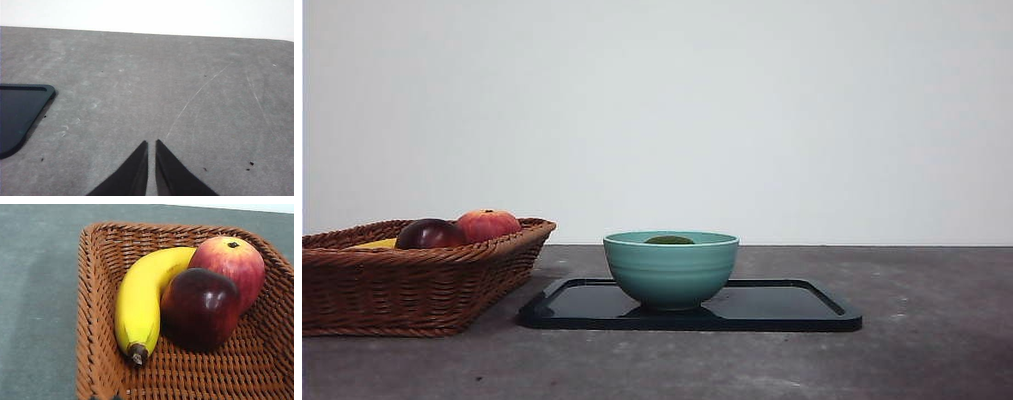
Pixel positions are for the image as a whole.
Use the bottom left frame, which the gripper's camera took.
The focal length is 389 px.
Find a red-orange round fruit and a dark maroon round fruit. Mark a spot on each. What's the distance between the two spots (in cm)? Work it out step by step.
Red-orange round fruit: at (229, 260), depth ≈ 33.8 cm
Dark maroon round fruit: at (200, 306), depth ≈ 30.1 cm
Gap in the image plane ≈ 5.3 cm
Depth gap = 33.8 − 30.1 = 3.7 cm
Straight-line distance = √(gap in the image plane² + depth gap²) = √(5.3² + 3.7²) = 6.5 cm
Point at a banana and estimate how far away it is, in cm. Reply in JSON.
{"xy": [144, 301], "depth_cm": 31.7}
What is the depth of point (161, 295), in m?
0.343
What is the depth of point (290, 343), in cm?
31.6
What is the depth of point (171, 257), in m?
0.386
